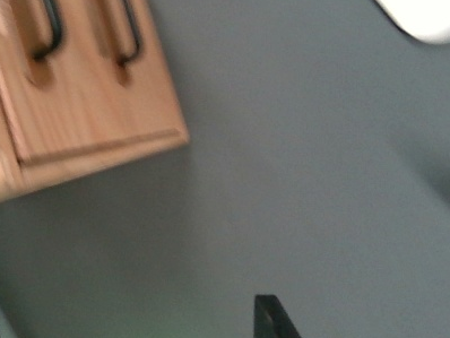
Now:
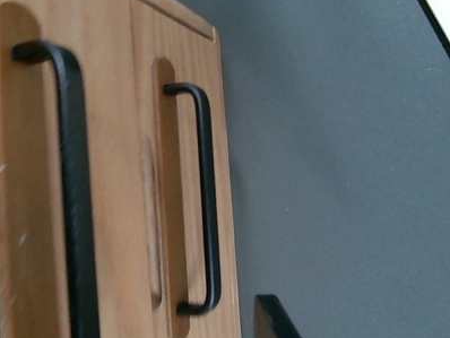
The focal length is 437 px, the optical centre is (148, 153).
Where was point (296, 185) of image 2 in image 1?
out of view
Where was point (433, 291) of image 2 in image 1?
[294, 34]
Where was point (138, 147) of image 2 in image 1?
out of view
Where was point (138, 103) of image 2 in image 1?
out of view
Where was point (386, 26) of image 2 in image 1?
out of view
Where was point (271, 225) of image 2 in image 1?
[186, 32]
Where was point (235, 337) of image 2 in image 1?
[178, 115]
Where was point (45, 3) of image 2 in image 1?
out of view
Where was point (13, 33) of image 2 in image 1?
out of view
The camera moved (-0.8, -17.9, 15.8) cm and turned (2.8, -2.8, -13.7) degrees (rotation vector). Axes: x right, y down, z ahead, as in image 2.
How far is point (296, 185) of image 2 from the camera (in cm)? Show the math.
Same point in image 1: out of view, so can't triangulate
Depth: about 40.2 cm
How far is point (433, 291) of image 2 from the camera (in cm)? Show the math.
Same point in image 1: (294, 34)
Lens distortion: small
Without the rotation = (294, 34) rotated by (-2.8, 2.8, 13.7) degrees = (338, 95)
Disparity in y = 95 - 291 = -196 px
Pixels from centre = 95 - 153 = -58 px
Depth = (focal length * move down - pixels from centre * move ahead) / disparity = (437 * (-17.9) - (-58) * 15.8) / (-196) = (-7822.3 - (-916.4)) / (-196) = -6905.9 / (-196) = 35.2 cm
